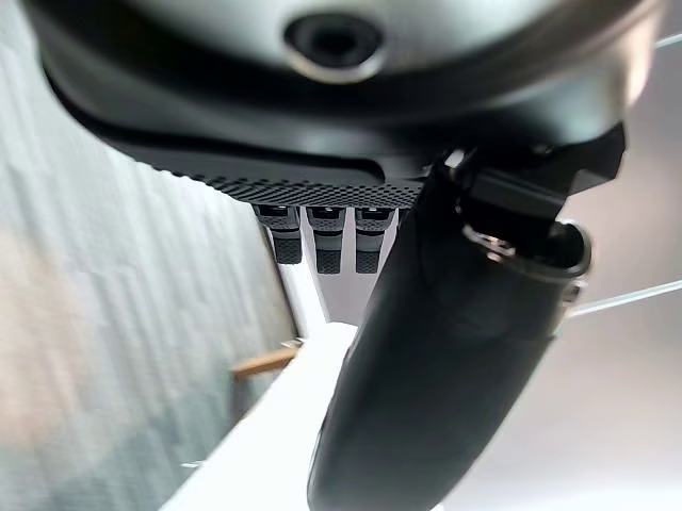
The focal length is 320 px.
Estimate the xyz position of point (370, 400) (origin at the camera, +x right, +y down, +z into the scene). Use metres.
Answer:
(0.003, 0.032, 0.077)

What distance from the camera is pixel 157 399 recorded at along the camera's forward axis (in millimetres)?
917

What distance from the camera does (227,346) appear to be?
4.201 feet

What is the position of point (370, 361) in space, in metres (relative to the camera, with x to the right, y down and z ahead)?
(0.003, 0.022, 0.076)

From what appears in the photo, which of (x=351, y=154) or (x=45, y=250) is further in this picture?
(x=45, y=250)

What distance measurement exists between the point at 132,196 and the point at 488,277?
48.84 inches

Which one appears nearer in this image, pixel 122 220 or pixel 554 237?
pixel 554 237

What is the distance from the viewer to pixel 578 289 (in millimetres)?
64

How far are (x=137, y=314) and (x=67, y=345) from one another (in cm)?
20.4

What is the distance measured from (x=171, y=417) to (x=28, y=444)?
354 millimetres

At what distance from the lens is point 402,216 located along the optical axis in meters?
0.163

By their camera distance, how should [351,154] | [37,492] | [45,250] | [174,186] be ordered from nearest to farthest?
1. [351,154]
2. [37,492]
3. [45,250]
4. [174,186]

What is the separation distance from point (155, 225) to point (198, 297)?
11.52 inches

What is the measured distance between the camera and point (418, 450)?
8.0 cm

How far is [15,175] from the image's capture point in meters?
0.717

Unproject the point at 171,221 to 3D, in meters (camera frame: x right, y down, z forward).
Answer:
(-0.668, -0.166, 1.165)

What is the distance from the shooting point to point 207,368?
1.136m

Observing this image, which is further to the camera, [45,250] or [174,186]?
[174,186]

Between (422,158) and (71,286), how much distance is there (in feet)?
3.288

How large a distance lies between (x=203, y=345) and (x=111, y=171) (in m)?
0.623

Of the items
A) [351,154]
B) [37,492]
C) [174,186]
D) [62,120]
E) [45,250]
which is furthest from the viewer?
[174,186]

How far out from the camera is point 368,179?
0.072 m

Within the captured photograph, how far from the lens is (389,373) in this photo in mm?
74
